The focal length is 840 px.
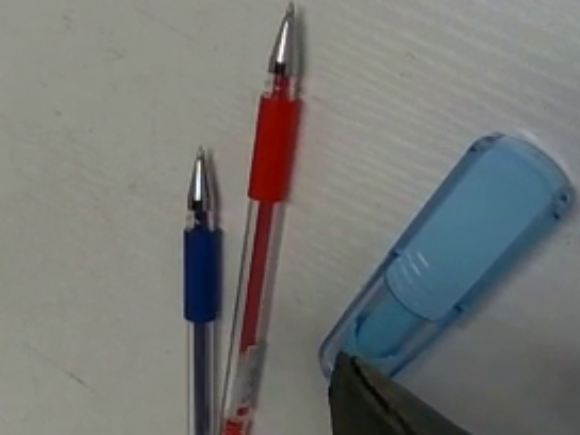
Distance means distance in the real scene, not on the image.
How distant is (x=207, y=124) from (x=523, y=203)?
9.6 centimetres

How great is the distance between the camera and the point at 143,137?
0.265 metres

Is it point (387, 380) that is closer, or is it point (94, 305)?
point (387, 380)

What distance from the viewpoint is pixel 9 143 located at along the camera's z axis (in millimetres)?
291

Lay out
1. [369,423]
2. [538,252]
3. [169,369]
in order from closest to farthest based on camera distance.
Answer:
[369,423] → [538,252] → [169,369]

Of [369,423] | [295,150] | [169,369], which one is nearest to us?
[369,423]

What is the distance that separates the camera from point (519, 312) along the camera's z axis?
0.739 feet

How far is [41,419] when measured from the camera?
0.315 meters

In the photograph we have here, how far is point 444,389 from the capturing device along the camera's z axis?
0.239 meters

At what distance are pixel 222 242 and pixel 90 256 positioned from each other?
56 millimetres

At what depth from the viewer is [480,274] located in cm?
21.5

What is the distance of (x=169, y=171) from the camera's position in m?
0.264

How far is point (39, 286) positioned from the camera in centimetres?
29.9

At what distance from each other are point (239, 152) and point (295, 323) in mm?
54

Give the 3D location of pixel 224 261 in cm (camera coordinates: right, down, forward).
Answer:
(-2.1, 1.4, 26.0)

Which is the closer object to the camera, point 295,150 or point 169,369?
point 295,150

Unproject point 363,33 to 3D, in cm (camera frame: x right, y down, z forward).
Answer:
(1.9, -4.8, 22.8)

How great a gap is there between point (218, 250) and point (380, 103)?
0.223ft

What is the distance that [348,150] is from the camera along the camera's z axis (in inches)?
9.30

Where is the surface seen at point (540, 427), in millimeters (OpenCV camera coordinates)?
(66, 56, 229)

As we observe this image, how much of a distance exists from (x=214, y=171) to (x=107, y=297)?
6.5 centimetres

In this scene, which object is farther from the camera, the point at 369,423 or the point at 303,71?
the point at 303,71

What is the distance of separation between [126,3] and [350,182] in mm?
89
